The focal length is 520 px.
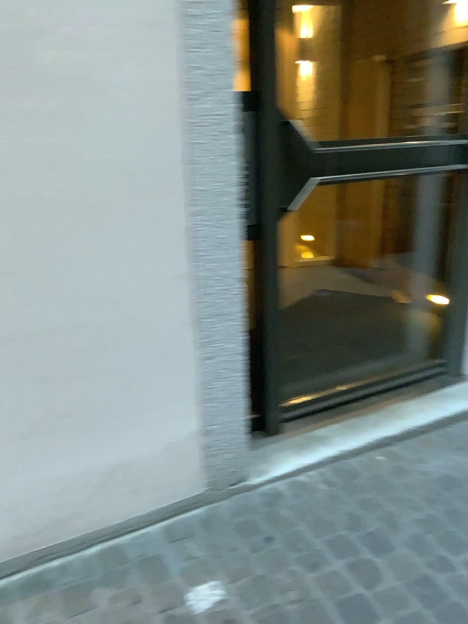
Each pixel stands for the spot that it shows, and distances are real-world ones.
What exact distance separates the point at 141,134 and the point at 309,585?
1312 mm

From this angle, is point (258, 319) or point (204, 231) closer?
point (204, 231)

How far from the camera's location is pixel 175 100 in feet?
4.44

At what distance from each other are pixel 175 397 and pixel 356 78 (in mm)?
3902

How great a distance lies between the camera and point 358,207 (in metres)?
4.37

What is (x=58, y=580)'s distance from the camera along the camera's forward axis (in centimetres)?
149

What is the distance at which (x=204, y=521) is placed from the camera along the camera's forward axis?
1.69 metres

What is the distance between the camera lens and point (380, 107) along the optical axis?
4105 mm

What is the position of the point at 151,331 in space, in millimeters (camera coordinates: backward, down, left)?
(-1499, 76, 236)

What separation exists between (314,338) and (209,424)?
1.57m

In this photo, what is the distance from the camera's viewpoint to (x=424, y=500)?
5.96 feet

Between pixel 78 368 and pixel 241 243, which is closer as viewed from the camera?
pixel 78 368

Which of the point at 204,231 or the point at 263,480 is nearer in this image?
the point at 204,231

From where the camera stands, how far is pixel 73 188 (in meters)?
1.30

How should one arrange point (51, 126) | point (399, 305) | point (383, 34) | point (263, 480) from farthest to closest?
1. point (383, 34)
2. point (399, 305)
3. point (263, 480)
4. point (51, 126)

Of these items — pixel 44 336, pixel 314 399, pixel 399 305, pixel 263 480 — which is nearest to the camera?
pixel 44 336

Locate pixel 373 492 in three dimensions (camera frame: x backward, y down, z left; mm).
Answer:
(-1840, 663, -495)

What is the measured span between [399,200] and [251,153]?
2779mm

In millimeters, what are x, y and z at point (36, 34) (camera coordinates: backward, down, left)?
(-1175, -613, 444)

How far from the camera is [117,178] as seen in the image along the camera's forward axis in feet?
4.39

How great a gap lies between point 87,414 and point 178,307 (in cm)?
40

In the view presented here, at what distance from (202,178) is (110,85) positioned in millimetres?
334

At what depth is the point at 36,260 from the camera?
1305mm
